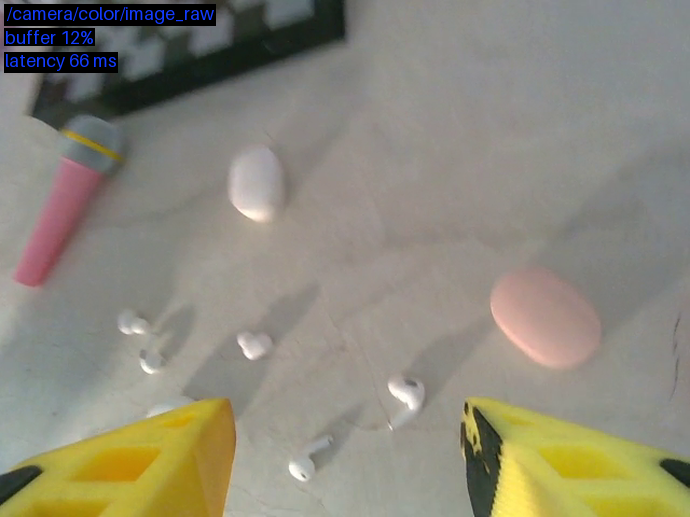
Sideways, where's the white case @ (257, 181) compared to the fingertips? Left 2.6 inches.
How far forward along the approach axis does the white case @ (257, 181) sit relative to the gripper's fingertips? Around 10.0 inches.
